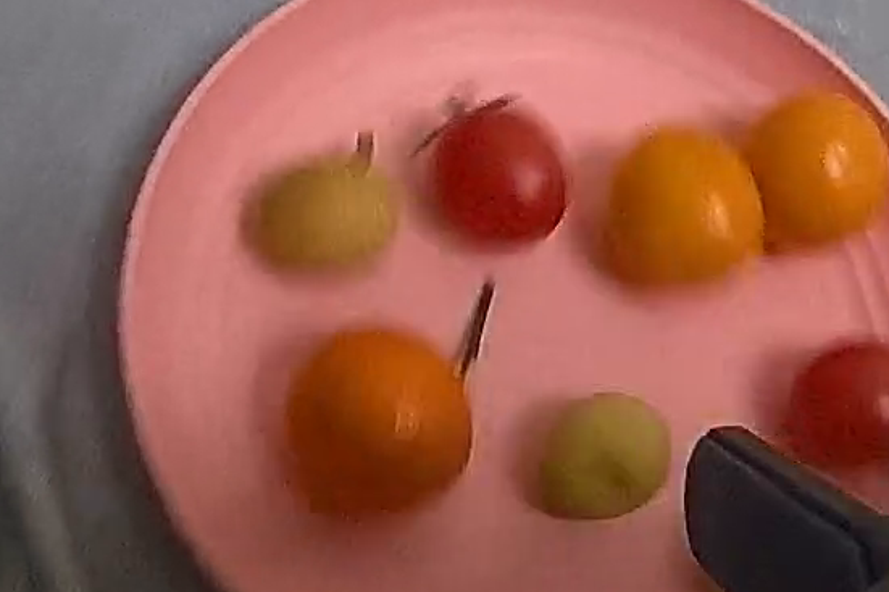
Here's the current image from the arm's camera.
Question: If this photo were flipped left-to-right, would the orange fruit at 376,418 appear to the left or right of the yellow-green fruit at 609,447?
Answer: right

Question: Should the operator aim the camera further left or right to frame the yellow-green fruit at 609,447 in the middle?
Answer: right

